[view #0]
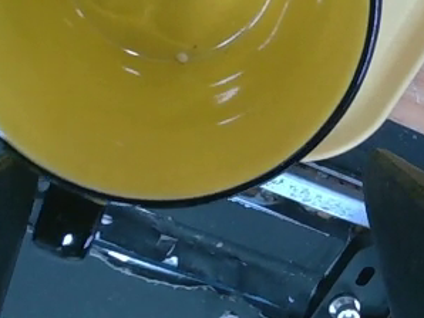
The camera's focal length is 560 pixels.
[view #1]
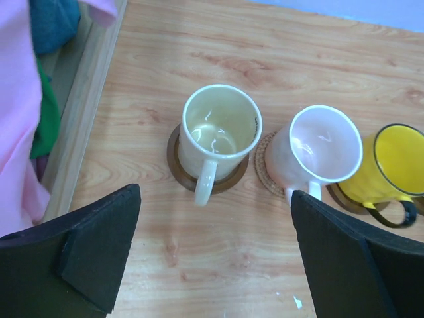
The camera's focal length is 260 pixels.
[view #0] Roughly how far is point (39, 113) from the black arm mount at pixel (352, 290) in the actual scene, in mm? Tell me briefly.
Straight line: 174 mm.
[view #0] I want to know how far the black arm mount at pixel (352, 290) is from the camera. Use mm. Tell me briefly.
Estimated at 252 mm.
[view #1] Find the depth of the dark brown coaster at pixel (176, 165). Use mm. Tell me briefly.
Looks like 327 mm.
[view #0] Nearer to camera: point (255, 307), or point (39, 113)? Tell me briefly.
Point (39, 113) is closest.
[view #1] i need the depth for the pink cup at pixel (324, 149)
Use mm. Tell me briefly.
The pink cup at pixel (324, 149) sits about 329 mm away.
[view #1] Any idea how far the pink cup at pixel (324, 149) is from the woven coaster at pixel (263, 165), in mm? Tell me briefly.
Just about 81 mm.
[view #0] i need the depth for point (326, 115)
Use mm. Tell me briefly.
About 117 mm.
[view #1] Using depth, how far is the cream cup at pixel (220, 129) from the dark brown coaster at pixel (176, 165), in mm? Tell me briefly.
Straight line: 75 mm.
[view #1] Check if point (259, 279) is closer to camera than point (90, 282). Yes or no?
No
